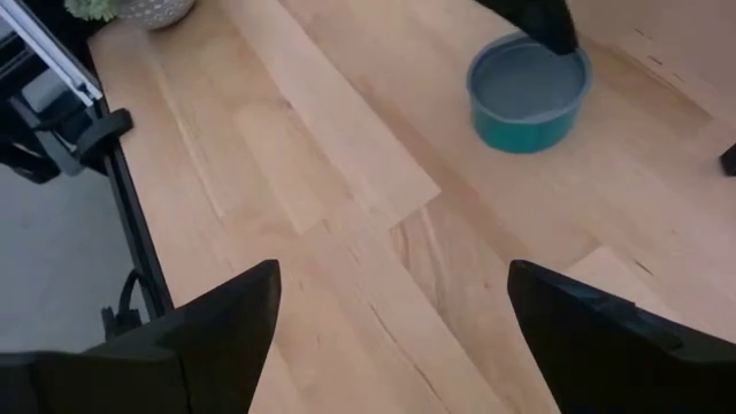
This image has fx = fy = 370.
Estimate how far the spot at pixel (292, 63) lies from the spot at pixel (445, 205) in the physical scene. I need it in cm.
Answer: Just about 18.3cm.
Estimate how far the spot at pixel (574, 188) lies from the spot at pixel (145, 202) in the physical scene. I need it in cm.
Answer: Just about 31.3cm.
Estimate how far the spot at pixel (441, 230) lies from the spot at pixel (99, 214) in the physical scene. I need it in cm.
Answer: Just about 167.9cm.
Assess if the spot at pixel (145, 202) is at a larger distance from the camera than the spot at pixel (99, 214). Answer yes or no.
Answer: no
